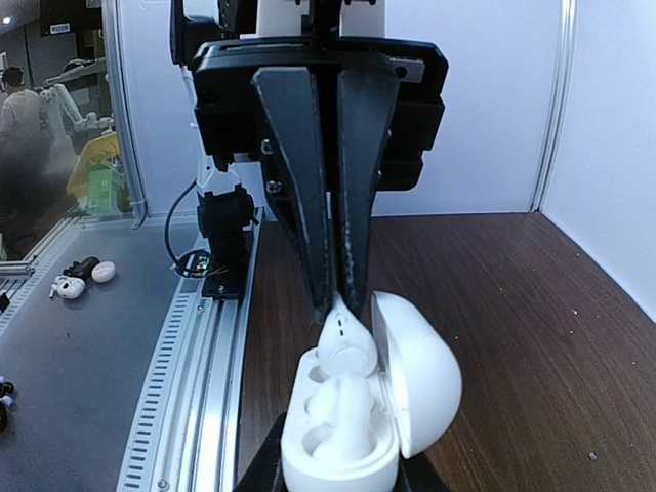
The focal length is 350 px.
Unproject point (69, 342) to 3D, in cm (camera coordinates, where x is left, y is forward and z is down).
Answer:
(40.2, 41.0, 15.1)

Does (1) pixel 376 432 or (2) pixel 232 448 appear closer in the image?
(1) pixel 376 432

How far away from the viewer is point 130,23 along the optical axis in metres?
0.528

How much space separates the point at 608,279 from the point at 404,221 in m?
0.463

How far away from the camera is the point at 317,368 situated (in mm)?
89

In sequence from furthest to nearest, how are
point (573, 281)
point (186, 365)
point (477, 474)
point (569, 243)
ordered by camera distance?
point (569, 243) > point (573, 281) > point (186, 365) > point (477, 474)

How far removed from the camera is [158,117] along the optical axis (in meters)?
0.644

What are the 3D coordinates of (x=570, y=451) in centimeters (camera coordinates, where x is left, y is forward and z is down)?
(-27.2, 28.4, 23.8)

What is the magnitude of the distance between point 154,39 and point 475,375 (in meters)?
0.811

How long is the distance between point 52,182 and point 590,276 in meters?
1.705

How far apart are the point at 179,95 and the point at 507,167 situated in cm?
78.2

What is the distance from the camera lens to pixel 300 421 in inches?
2.61

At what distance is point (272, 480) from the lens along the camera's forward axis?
6.0cm

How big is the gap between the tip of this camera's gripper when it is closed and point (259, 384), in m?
0.329

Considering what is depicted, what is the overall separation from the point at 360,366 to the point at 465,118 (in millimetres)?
764

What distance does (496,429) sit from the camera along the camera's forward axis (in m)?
0.325

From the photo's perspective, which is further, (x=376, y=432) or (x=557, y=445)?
(x=557, y=445)

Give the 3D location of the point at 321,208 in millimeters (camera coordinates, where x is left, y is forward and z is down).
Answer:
(3, 91, -9)

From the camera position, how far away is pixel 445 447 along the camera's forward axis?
0.314 m

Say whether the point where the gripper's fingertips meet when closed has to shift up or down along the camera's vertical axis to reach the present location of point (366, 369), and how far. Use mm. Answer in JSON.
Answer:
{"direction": "up", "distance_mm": 23}

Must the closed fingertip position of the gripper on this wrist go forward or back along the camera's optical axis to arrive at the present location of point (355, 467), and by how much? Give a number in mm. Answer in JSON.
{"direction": "back", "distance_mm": 39}

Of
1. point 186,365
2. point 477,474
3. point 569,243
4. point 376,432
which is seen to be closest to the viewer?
point 376,432

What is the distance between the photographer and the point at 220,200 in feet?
1.636

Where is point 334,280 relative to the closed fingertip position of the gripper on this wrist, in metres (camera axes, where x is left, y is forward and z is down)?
(0.001, 0.002, -0.045)

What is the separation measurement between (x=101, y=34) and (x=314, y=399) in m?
0.796

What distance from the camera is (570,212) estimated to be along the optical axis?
717 millimetres

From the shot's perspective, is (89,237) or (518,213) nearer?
(89,237)
